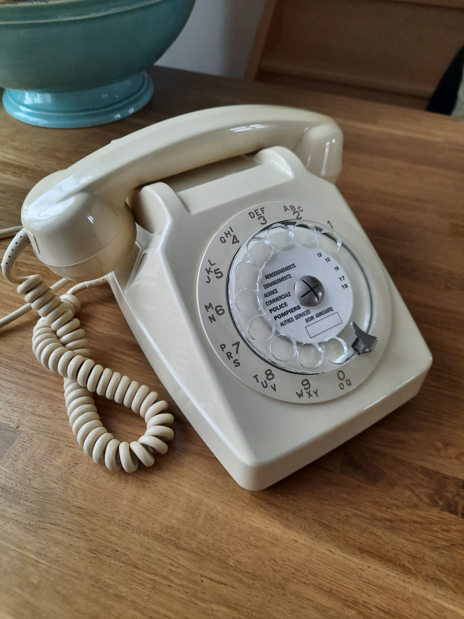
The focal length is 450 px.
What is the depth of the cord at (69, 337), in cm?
25.7
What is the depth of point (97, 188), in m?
0.266
